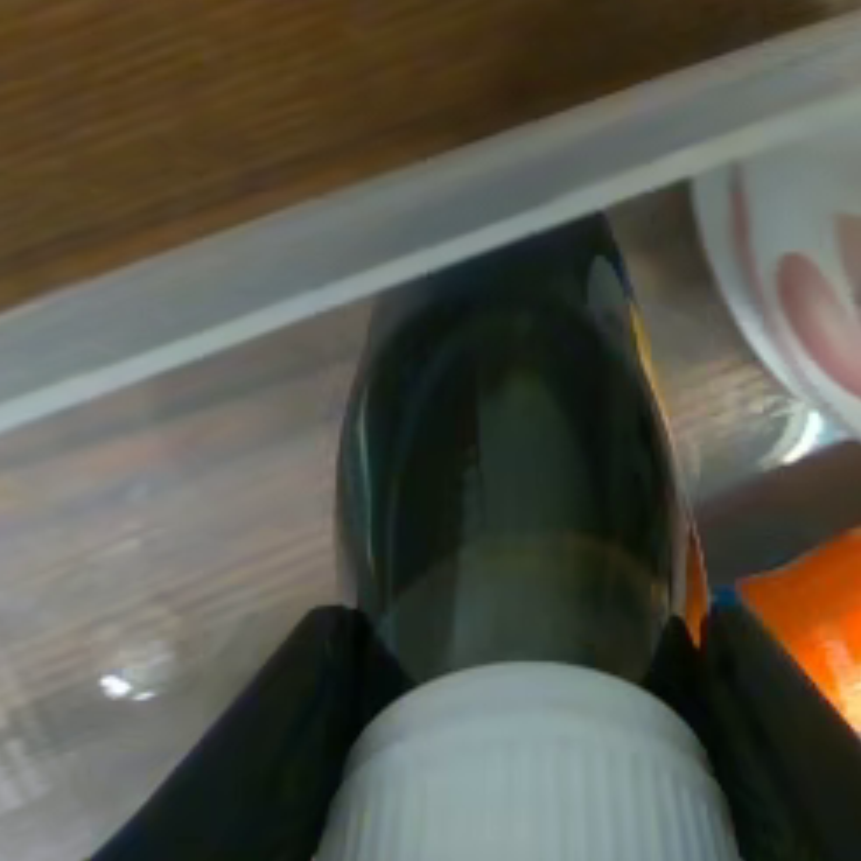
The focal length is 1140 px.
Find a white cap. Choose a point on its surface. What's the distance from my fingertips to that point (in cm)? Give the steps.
Where the fingertips would meet: pixel (531, 667), depth ≈ 9.5 cm
White cap: pixel (526, 775), depth ≈ 6.9 cm
Ahead = object depth − fingertip depth = 6.9 − 9.5 = -2.6 cm
Right of the fingertips ≈ 0.0 cm
Down from the fingertips ≈ -0.2 cm
Total distance = √(ahead² + right² + down²) = √((-2.6)² + 0.0² + (-0.2)²) = 2.6 cm
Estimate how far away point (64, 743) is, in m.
0.178
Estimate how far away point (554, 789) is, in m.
0.069
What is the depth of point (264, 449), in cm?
17.6
